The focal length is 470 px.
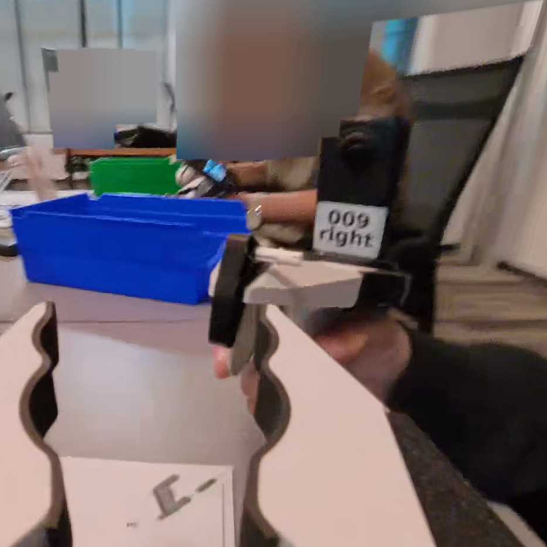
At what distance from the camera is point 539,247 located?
3665 mm

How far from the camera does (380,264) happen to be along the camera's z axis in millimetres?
270

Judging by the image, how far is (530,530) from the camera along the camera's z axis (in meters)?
0.308

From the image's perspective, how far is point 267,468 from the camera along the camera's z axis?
78mm

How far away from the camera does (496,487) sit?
0.296 meters

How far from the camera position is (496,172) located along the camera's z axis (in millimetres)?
3918

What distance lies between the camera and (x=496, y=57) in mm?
3995
